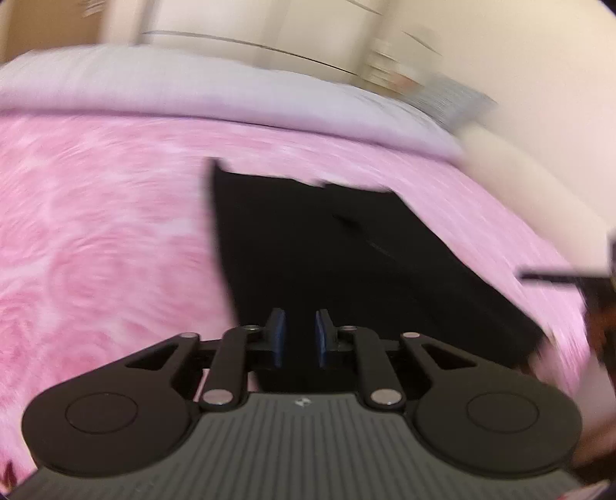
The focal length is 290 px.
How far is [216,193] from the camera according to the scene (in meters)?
0.385

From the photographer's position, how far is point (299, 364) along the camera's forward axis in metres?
0.207

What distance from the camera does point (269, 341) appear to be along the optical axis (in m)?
0.100

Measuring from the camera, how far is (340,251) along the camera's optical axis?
0.353 meters

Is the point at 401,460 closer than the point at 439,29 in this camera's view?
Yes

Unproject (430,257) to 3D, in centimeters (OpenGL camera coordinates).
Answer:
(19.8, -1.7, -41.2)

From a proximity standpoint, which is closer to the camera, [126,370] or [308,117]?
[126,370]

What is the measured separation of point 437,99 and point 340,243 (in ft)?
4.237

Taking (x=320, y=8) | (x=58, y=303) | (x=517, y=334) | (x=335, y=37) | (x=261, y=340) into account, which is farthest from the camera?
(x=335, y=37)

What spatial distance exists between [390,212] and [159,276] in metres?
0.404

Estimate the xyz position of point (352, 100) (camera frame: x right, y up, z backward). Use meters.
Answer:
(0.178, 0.514, -0.912)

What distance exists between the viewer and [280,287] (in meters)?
0.277

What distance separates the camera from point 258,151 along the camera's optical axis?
590mm

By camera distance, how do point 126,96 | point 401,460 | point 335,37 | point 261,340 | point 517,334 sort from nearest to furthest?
point 401,460 → point 261,340 → point 517,334 → point 126,96 → point 335,37

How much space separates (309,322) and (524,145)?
1.479 metres

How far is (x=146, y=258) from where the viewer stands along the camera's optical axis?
0.883 ft

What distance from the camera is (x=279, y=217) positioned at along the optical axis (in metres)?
0.377

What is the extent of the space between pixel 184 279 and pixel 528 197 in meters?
1.314

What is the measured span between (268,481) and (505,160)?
144.3 centimetres

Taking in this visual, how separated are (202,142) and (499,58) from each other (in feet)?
5.394

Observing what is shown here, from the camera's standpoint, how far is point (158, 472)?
0.034 metres

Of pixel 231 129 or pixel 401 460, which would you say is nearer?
pixel 401 460

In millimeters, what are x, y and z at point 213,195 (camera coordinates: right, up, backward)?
(-122, 71, -382)
